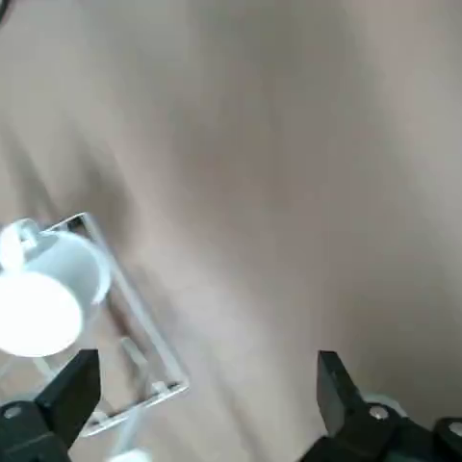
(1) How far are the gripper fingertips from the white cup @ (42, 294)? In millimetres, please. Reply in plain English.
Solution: The fingertips are 148 millimeters from the white cup @ (42, 294).
